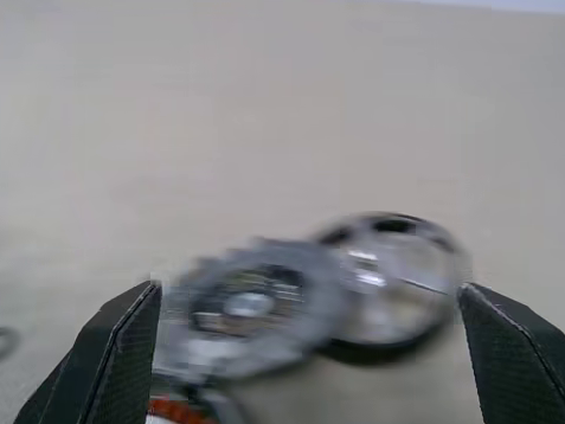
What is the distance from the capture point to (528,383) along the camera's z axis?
0.252 ft

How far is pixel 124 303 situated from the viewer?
8.9cm

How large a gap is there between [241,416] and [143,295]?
105 millimetres

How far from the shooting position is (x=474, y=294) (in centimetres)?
9.9

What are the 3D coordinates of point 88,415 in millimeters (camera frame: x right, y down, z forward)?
(-27, 29, 63)

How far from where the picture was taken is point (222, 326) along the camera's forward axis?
19.2 centimetres

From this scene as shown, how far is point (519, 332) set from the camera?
8.2cm

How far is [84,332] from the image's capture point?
7.6cm

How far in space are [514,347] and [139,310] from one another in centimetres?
6.8

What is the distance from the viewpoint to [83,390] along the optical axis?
0.07 meters

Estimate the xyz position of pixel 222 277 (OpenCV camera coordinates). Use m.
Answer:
(-0.028, 0.031, 0.218)

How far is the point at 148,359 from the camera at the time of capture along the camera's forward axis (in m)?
0.09

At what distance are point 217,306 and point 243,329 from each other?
0.064ft

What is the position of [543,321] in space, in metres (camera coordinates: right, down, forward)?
(0.046, 0.019, 0.084)

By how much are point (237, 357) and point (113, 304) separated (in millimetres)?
95

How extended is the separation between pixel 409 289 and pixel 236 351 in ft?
0.27

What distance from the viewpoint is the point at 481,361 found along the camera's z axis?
3.72 inches
